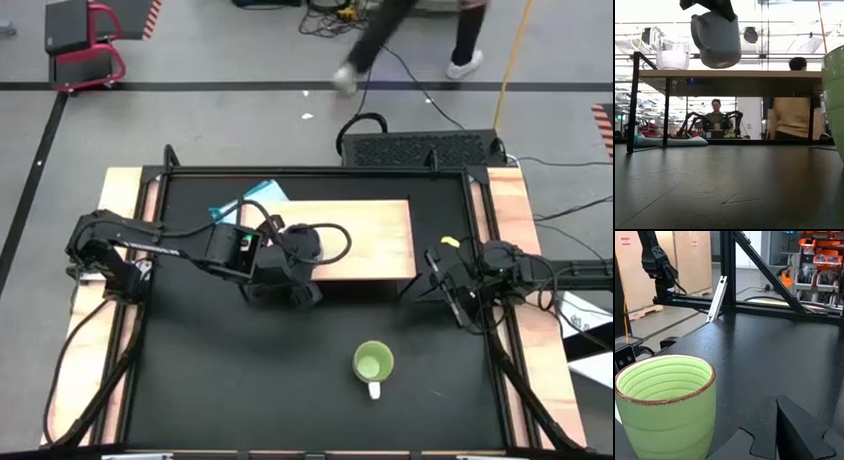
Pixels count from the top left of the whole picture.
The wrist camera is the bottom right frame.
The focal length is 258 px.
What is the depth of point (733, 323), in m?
0.76
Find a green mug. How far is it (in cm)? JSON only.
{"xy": [665, 407], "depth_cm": 21.0}
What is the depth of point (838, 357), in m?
0.54
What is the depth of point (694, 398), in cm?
22.1
